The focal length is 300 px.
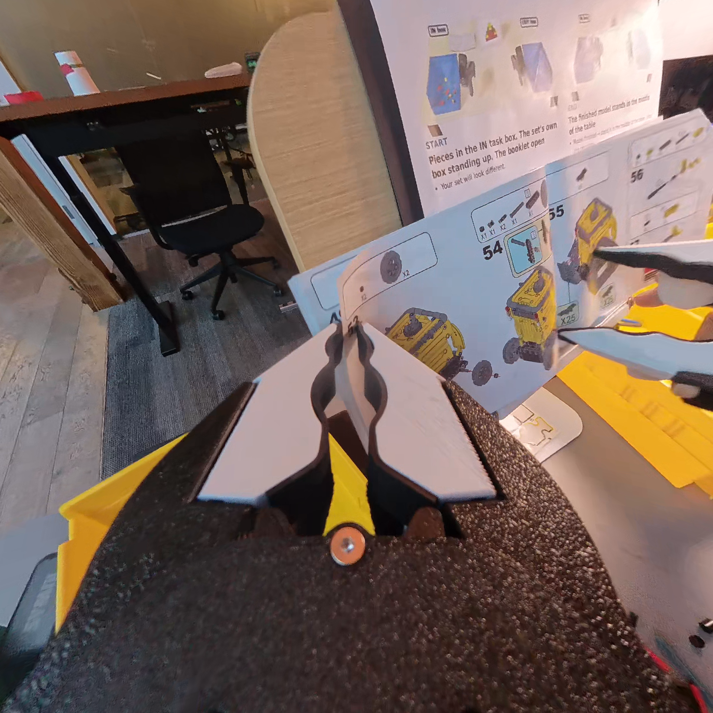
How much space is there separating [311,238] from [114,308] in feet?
8.02

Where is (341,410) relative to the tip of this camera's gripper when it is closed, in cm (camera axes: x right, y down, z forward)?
(-2.1, 8.9, 26.6)

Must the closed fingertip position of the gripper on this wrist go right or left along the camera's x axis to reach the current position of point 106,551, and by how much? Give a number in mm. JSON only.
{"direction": "left", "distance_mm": 46}

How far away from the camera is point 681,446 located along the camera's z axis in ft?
0.94

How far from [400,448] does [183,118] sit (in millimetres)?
1477

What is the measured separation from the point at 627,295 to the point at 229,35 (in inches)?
145.09

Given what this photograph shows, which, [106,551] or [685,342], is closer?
[106,551]

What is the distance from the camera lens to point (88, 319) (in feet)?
6.31

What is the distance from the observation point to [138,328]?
180.5 cm

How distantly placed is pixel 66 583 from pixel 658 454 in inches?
20.99

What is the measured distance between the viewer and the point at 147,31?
7.466 ft

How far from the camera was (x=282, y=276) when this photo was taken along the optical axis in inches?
81.88

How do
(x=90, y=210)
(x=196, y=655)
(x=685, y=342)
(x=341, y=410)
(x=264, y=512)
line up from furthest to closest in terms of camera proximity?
(x=90, y=210) → (x=341, y=410) → (x=685, y=342) → (x=264, y=512) → (x=196, y=655)

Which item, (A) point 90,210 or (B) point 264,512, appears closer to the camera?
(B) point 264,512

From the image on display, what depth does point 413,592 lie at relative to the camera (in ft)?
0.15

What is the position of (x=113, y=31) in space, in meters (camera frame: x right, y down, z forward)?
(-1.789, -2.387, 2.199)

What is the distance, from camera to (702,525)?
28.5 centimetres

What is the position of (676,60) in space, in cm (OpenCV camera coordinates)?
(41.8, -38.7, 39.1)

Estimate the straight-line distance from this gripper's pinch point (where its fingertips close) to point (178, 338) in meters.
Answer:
1.85

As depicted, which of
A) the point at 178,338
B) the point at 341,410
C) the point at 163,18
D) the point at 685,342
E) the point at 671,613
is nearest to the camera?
the point at 685,342

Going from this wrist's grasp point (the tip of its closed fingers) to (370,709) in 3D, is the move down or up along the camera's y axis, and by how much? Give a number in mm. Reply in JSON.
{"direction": "down", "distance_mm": 58}

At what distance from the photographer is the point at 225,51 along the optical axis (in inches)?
99.88

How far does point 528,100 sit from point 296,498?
254mm

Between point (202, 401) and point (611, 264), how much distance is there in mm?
1458

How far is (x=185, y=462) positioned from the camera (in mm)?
71

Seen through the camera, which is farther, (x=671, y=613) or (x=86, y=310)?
(x=86, y=310)

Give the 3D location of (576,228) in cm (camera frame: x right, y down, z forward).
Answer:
(15.8, -9.2, 21.4)
